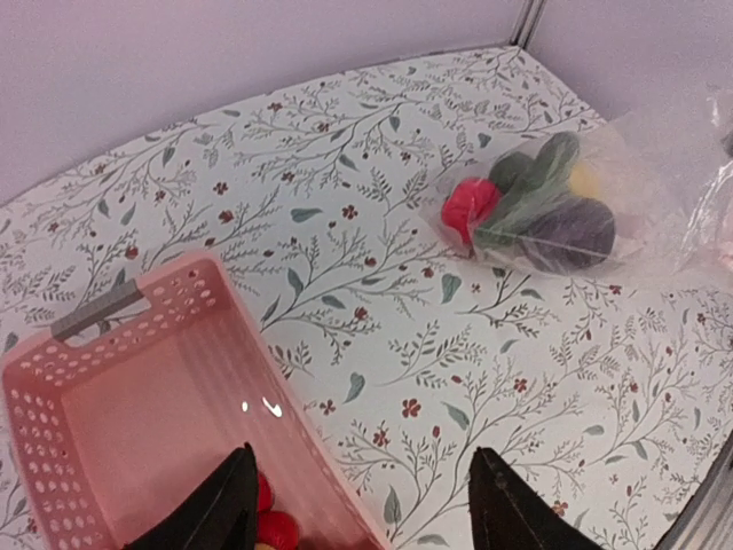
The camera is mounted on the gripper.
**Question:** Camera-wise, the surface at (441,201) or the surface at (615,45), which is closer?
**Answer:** surface at (441,201)

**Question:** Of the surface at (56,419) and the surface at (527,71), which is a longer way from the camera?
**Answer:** surface at (527,71)

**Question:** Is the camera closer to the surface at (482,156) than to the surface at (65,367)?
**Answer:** no

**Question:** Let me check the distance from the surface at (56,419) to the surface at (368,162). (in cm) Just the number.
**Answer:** 41.0

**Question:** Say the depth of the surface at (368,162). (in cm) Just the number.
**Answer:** 43.2

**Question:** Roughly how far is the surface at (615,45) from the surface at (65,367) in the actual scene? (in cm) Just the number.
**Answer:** 85.9

